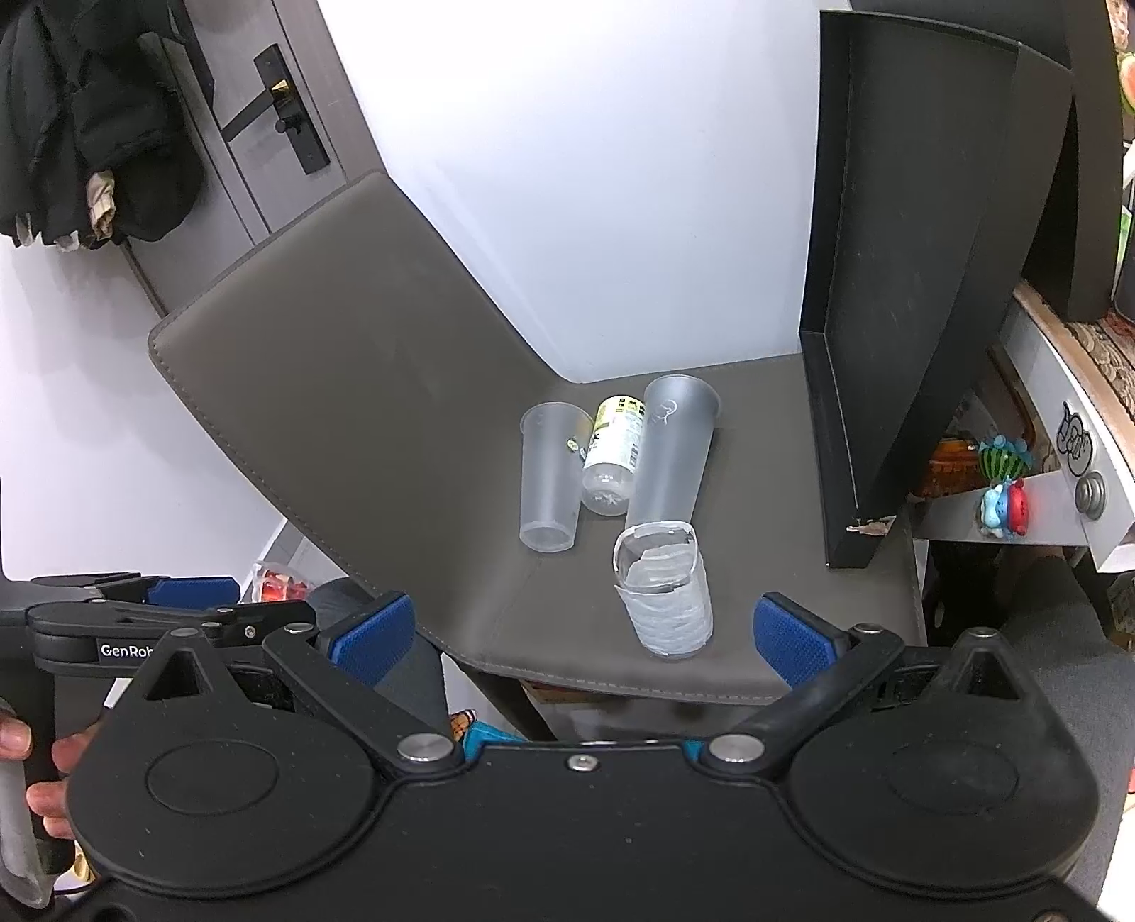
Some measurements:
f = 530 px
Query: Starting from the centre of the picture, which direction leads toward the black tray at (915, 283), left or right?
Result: Right
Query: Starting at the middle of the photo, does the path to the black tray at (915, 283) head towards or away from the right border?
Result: Towards
